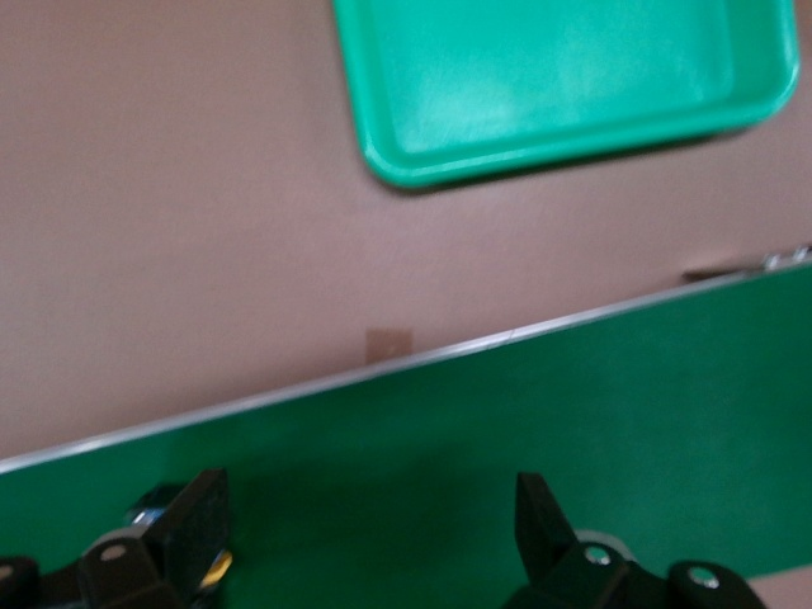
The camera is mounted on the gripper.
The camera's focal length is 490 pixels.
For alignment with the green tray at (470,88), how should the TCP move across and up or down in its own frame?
Right by 0.049 m and up by 0.176 m.

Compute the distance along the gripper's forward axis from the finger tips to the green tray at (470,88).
0.155 m.

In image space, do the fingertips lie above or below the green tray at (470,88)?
Below.

